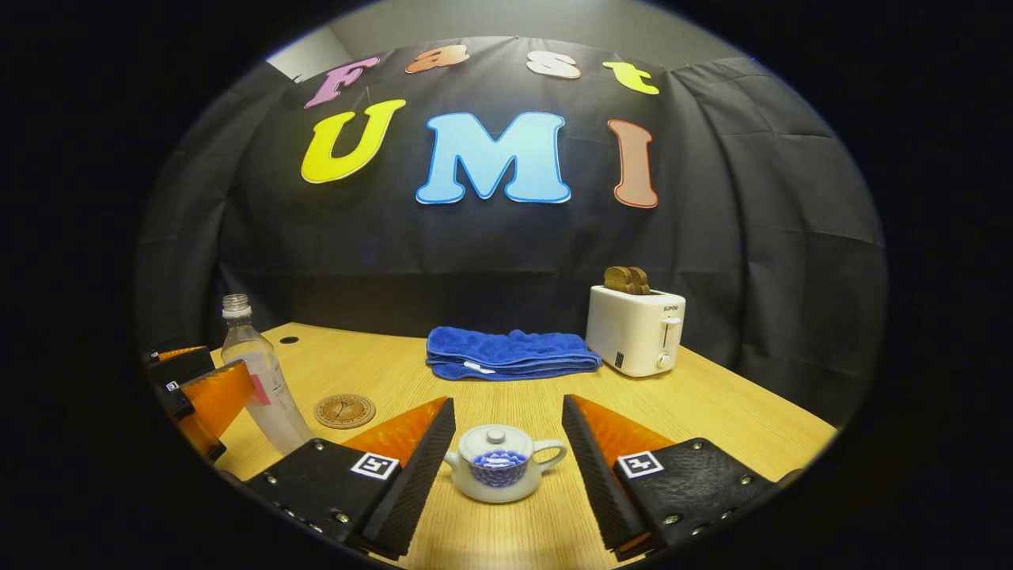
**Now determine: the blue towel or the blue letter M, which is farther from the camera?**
blue letter M

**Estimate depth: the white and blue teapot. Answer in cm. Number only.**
13.8

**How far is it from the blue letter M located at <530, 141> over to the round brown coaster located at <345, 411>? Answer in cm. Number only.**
76.1

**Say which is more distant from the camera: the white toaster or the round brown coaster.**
white toaster

